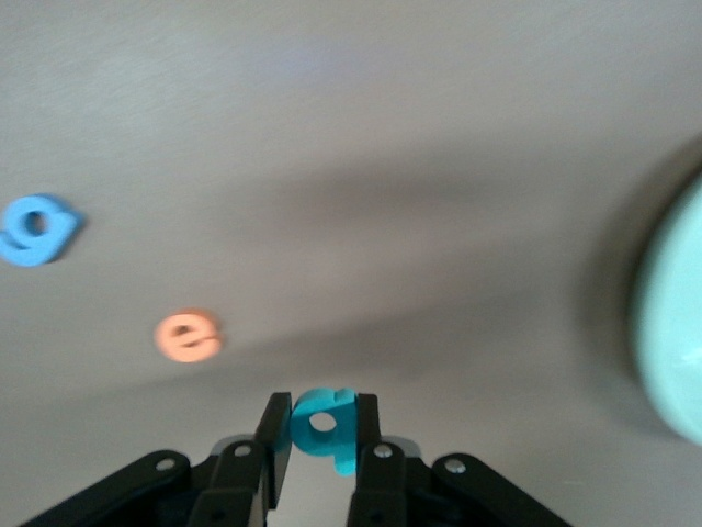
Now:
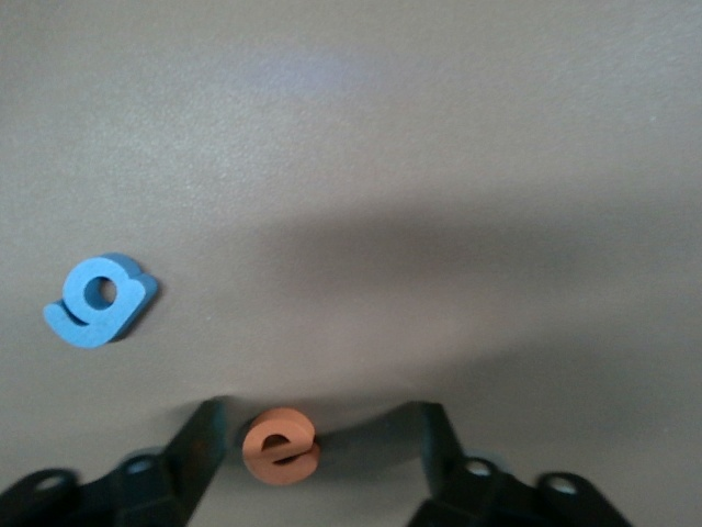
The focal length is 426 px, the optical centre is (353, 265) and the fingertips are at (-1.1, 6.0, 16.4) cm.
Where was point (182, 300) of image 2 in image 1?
[105, 229]
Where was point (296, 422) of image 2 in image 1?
[203, 316]
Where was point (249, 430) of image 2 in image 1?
[162, 323]
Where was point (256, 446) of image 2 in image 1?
[166, 334]
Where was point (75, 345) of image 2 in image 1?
[17, 264]
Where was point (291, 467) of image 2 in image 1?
[196, 348]
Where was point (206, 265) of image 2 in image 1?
[121, 201]
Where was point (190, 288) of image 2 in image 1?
[111, 220]
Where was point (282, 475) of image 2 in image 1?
[188, 354]
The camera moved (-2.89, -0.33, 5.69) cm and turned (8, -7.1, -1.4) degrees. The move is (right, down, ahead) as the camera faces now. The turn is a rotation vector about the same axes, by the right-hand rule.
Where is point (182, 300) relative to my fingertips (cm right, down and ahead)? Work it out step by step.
In image 1: (105, 229)
Lens distortion: small
Without the rotation = (105, 229) rotated by (-8, 7.1, 1.4) degrees = (172, 284)
Parallax in y = 284 − 300 = -16 px
Pixels from centre = 284 − 265 = 19 px
Depth = (focal length × move down − pixels from centre × move ahead) / parallax = (426 × (-0.33) − 19 × 5.69) / (-16) = (-140.58 − 108.11) / (-16) = -248.69 / (-16) = 15.5 cm
Right of the camera = (x − centre x) × depth / focal length = (182 − 353) × 15.5 / 426 = -6.2 cm
Down from the camera = (y − centre y) × depth / focal length = (300 − 265) × 15.5 / 426 = 1.3 cm
From the fingertips = (right, down, depth) − fingertips = (-6.2, 1.3, 15.5) − (-1.1, 6.0, 16.4) = (-5.1, -4.7, -0.9) cm
Is that point where the fingertips would close? no
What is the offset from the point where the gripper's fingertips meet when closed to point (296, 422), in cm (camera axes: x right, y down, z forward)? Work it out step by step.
In image 1: (203, 316)
Lens distortion: small
Without the rotation = (203, 316) rotated by (-8, 7.1, 1.4) degrees = (255, 372)
Parallax in y = 372 − 422 = -50 px
Pixels from centre = 372 − 265 = 107 px
Depth = (focal length × move down − pixels from centre × move ahead) / parallax = (426 × (-0.33) − 107 × 5.69) / (-50) = (-140.58 − 608.83) / (-50) = -749.41 / (-50) = 15.0 cm
Right of the camera = (x − centre x) × depth / focal length = (296 − 353) × 15.0 / 426 = -2.0 cm
Down from the camera = (y − centre y) × depth / focal length = (422 − 265) × 15.0 / 426 = 5.5 cm
From the fingertips = (right, down, depth) − fingertips = (-2.0, 5.5, 15.0) − (-1.1, 6.0, 16.4) = (-0.9, -0.5, -1.4) cm
Is that point where the fingertips would close? yes
